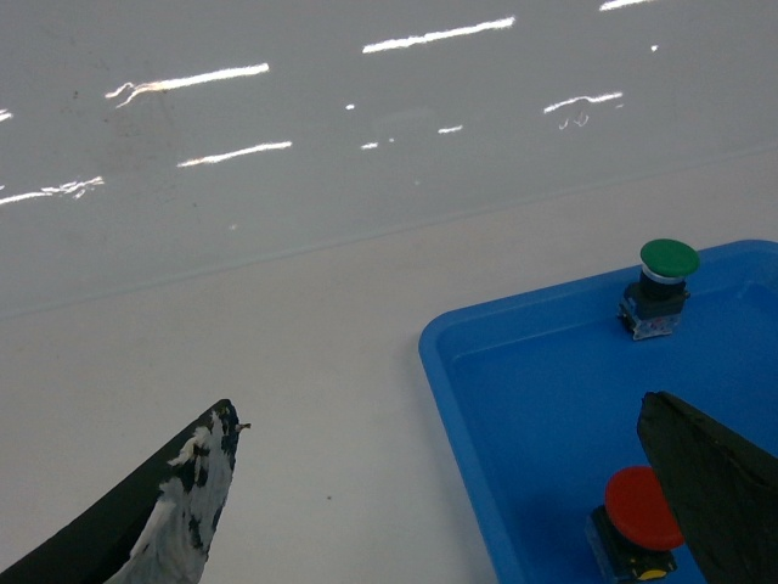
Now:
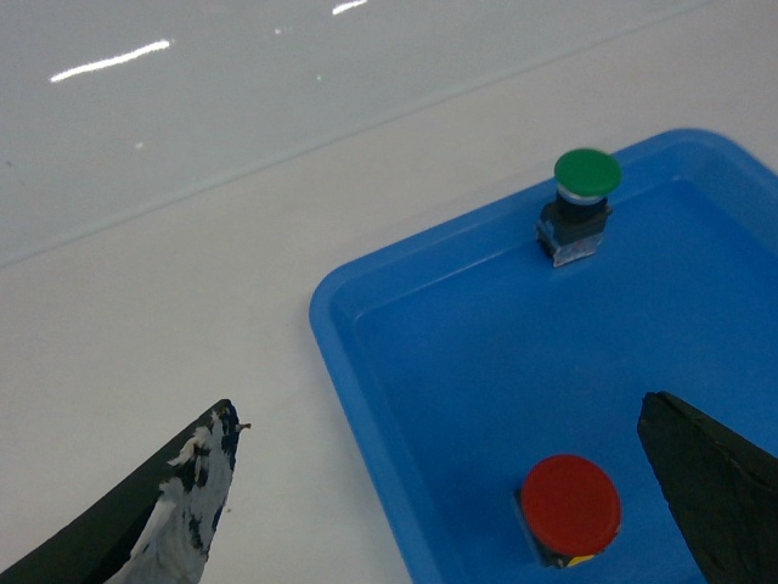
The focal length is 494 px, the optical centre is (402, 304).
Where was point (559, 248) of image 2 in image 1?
[639, 322]
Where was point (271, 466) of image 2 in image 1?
[370, 468]
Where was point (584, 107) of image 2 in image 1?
[666, 217]
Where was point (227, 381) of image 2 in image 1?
[340, 394]
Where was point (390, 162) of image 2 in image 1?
[492, 242]
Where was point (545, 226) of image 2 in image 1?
[627, 303]
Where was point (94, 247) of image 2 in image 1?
[240, 278]
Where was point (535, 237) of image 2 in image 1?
[617, 314]
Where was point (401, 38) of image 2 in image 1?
[512, 147]
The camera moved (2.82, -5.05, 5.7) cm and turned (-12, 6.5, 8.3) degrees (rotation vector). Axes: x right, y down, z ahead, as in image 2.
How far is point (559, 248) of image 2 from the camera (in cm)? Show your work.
Match in image 1: (639, 322)
Lens distortion: small
Corrected for the turn = (639, 322) rotated by (12, -6.5, -8.3) degrees = (570, 190)
Parallax in y = 190 - 248 = -58 px
Pixels from centre = 190 - 304 = -114 px
Depth = (focal length × move down - pixels from centre × move ahead) / parallax = (494 × (-5.05) - (-114) × 5.7) / (-58) = (-2494.7 - (-649.8)) / (-58) = -1844.9 / (-58) = 31.8 cm
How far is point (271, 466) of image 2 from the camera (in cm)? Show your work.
Match in image 1: (370, 468)
Lens distortion: small
Corrected for the turn = (370, 468) rotated by (12, -6.5, -8.3) degrees = (332, 367)
Parallax in y = 367 - 466 = -99 px
Pixels from centre = 367 - 304 = 63 px
Depth = (focal length × move down - pixels from centre × move ahead) / parallax = (494 × (-5.05) - 63 × 5.7) / (-99) = (-2494.7 - 359.1) / (-99) = -2853.8 / (-99) = 28.8 cm
